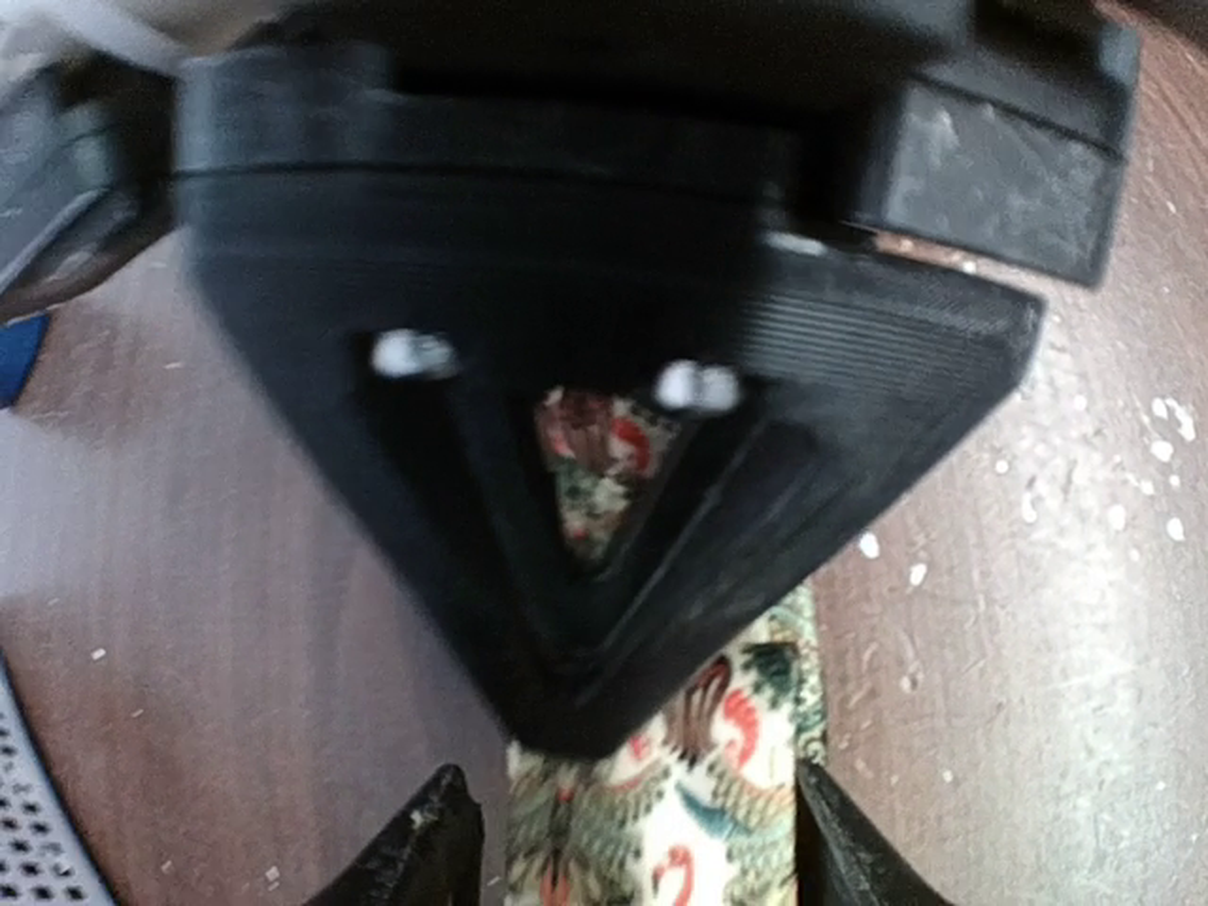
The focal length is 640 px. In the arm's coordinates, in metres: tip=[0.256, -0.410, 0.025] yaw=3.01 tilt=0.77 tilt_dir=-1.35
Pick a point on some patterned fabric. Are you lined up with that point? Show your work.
Patterned fabric: at (682, 820)
Going straight down, the gripper lands at: (628, 795)
Offset right in the image ~ 0.013 m
Offset up in the image ~ 0.001 m
Image right, in the arm's axes = (cos(yaw), sin(yaw)) = (cos(3.01), sin(3.01)) = (-0.991, 0.131)
Image up, in the arm's axes = (-sin(yaw), cos(yaw)) = (-0.131, -0.991)
Move = offset right * image right + offset up * image up = 0.013 * (-0.991, 0.131) + 0.001 * (-0.131, -0.991) = (-0.013, 0.001) m
Goal = tip + move = (0.256, -0.410) + (-0.013, 0.001) = (0.243, -0.409) m
Length of the move = sqrt((-0.013)**2 + 0.001**2) = 0.013 m
Lined up (within 0.02 m)? 0.013 < 0.02, so yes
